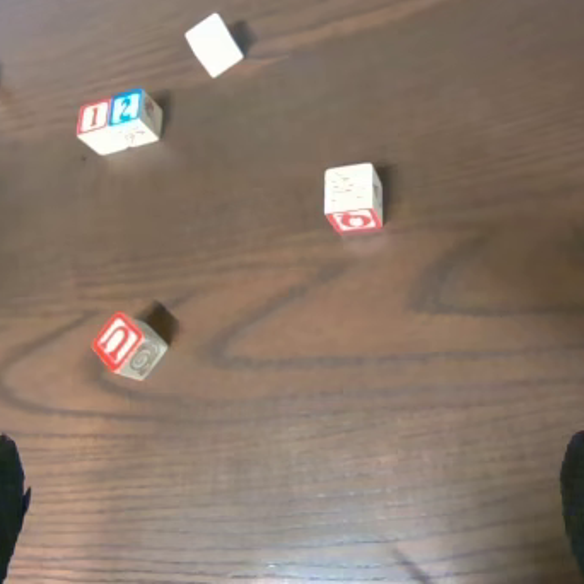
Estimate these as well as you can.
gap fingertips the plain pale cube located at (214, 46):
40.1 centimetres
